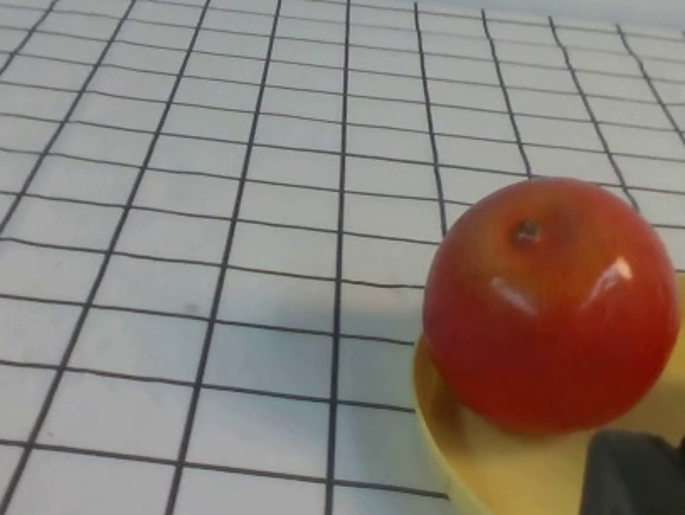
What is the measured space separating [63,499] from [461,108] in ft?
1.204

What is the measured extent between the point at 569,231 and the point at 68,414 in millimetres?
172

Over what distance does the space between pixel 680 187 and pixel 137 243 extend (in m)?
0.285

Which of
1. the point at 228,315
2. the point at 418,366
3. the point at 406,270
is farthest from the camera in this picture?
the point at 406,270

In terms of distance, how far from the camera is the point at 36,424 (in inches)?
12.90

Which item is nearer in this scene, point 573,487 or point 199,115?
point 573,487

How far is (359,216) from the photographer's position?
474mm

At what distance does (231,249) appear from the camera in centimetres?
43.5

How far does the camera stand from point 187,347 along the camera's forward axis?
37.3cm

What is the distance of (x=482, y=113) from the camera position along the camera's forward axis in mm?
593

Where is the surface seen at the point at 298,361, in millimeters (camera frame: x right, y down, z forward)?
(-16, 38, 374)

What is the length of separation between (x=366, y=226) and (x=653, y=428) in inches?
6.28

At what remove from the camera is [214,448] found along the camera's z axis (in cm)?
32.8

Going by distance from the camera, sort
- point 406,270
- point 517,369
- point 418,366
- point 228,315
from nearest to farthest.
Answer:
point 517,369 < point 418,366 < point 228,315 < point 406,270

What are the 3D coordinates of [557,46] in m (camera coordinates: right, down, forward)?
(0.144, -0.142, 0.703)

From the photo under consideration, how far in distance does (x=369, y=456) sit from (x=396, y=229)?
154 millimetres

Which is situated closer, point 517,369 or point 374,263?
point 517,369

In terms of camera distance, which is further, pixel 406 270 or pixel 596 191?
pixel 406 270

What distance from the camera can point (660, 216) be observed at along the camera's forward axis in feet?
1.672

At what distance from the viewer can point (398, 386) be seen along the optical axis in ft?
1.210

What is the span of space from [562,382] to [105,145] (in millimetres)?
283

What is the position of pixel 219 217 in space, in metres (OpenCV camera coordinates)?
(-0.056, -0.018, 0.457)

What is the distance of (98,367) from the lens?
357mm
